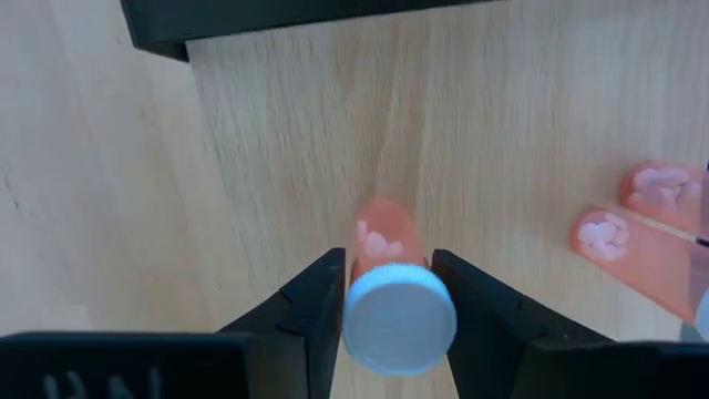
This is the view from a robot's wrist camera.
gap fingertips the smooth white disc cap near (397, 316) (cm) ... 2.8
